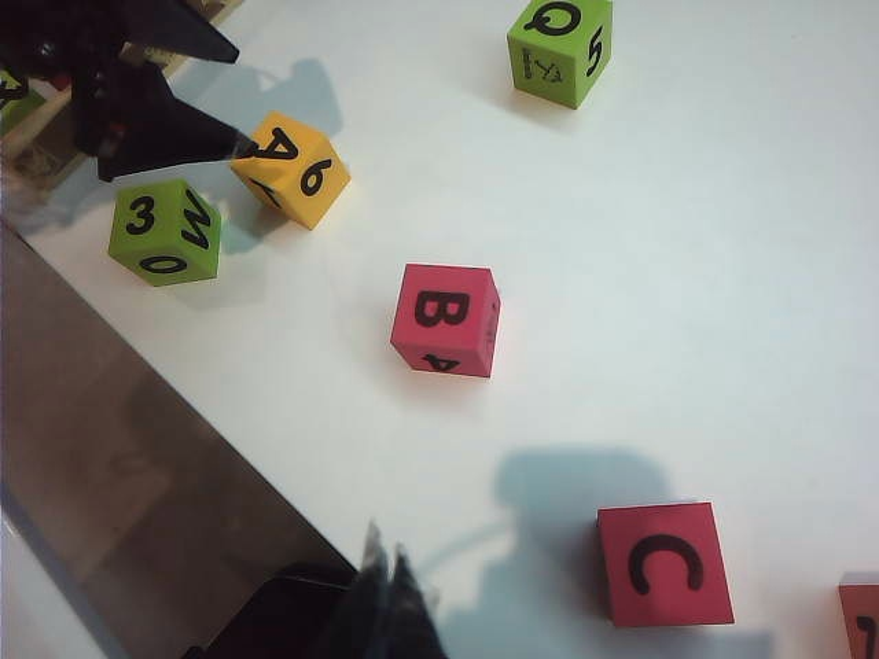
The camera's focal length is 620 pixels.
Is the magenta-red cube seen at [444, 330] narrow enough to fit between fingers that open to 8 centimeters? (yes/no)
Yes.
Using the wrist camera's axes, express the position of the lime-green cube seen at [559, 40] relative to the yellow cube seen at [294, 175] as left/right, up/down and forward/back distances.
Right 17.2 centimeters, then up 8.6 centimeters, then back 0.4 centimeters.
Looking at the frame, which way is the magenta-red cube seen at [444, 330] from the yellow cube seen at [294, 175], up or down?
Down.
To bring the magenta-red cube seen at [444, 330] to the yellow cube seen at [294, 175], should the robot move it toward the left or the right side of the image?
Left.
